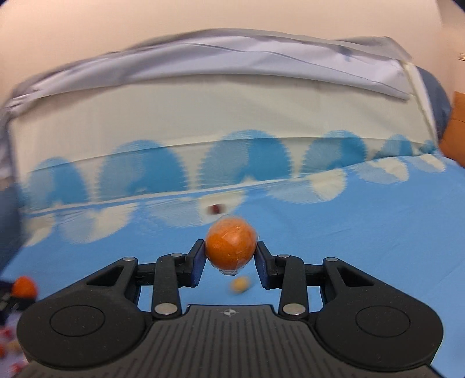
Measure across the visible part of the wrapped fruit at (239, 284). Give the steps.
Actual span ≈ 3.3 cm
Endpoints: (231, 290), (249, 279)
Span in the image = √((249 − 231)² + (290 − 279)²) = 21 px
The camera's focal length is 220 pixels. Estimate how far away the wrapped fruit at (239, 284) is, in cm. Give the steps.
Distance = focal length × actual span ÷ span in the image = 220 × 3.3 ÷ 21 = 34.6 cm
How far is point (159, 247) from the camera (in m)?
0.429
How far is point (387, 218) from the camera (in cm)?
40.9
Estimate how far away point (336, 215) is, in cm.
45.0
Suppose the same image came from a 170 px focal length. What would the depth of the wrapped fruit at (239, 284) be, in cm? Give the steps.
Distance = focal length × actual span ÷ span in the image = 170 × 3.3 ÷ 21 = 26.7 cm
